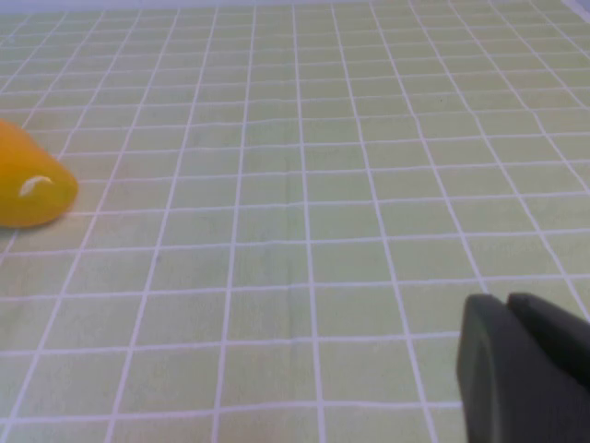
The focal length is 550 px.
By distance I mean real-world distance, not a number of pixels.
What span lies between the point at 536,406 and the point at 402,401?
0.731 feet

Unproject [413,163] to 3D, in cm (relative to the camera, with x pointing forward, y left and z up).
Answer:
(46.1, -10.5, 5.3)

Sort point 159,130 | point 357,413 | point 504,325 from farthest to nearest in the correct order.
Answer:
point 159,130, point 357,413, point 504,325

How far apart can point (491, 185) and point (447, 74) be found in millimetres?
208

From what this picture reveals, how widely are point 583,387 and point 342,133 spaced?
434 mm

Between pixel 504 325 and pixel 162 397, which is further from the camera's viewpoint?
pixel 162 397

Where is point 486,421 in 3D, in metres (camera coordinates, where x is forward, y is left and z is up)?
(0.102, -0.036, -0.035)

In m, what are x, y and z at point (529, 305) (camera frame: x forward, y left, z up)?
(0.108, -0.047, -0.015)

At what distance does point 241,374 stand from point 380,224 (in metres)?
0.158

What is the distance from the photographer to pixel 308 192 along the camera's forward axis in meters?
0.429

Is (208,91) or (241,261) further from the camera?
(208,91)

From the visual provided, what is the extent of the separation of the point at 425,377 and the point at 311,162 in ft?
0.724

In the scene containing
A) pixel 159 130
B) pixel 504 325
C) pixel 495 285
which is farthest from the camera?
pixel 159 130

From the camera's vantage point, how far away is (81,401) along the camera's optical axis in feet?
0.942

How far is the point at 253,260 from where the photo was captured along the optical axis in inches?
14.52

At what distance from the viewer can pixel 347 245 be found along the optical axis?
380 mm

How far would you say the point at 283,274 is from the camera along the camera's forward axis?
1.175ft

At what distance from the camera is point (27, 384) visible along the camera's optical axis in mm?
296

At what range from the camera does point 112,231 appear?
15.51 inches

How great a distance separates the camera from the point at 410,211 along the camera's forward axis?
1.344 feet

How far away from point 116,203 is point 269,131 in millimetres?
157

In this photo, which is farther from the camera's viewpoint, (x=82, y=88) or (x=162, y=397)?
(x=82, y=88)

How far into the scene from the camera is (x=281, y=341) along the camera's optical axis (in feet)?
1.035
